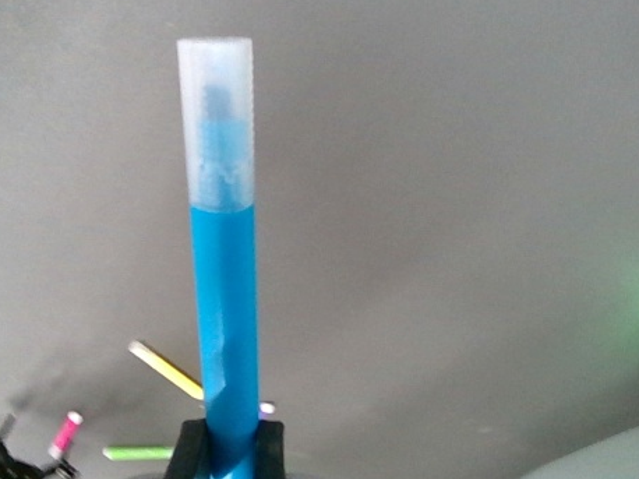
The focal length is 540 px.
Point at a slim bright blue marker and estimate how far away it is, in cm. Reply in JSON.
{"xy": [216, 66], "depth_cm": 10.8}
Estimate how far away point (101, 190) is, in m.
0.540
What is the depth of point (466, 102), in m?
0.469
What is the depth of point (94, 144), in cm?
50.6
